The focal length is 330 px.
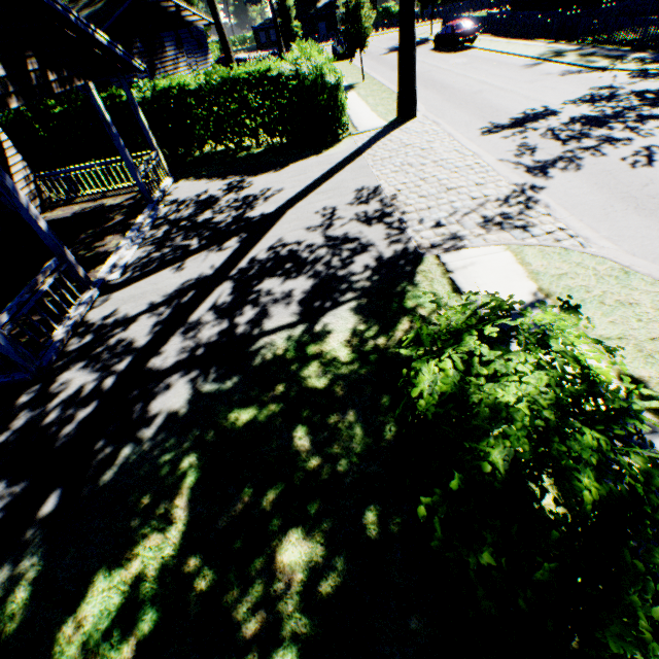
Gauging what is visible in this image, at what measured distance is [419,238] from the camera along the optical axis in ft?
25.0

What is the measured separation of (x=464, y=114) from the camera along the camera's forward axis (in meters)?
13.9

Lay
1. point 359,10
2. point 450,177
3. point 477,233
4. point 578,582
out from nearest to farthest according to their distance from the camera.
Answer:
point 578,582, point 477,233, point 450,177, point 359,10

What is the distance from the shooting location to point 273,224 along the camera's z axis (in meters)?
9.27

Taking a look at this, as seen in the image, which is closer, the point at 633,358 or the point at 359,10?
the point at 633,358

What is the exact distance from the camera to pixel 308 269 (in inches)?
292

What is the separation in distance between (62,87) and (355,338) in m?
9.54

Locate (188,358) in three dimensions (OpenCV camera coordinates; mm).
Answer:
(-2536, 530, 5945)

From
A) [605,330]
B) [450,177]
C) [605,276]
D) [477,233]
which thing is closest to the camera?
[605,330]

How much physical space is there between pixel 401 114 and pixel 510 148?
19.7ft

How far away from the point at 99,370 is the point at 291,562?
495 centimetres

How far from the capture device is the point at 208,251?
873cm

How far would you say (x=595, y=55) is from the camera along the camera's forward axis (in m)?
17.7

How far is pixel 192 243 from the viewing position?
363 inches

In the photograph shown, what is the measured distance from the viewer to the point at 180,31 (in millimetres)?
22344

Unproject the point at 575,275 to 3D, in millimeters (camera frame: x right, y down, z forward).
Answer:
(4341, -956, 5824)

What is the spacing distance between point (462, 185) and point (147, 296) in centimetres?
861

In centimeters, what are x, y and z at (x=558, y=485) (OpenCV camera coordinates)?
(122, 83, 176)

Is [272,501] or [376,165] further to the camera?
[376,165]

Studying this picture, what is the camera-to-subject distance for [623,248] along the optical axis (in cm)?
627

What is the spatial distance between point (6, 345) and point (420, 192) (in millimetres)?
9758

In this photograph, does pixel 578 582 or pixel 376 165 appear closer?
pixel 578 582

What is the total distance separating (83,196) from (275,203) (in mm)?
9006
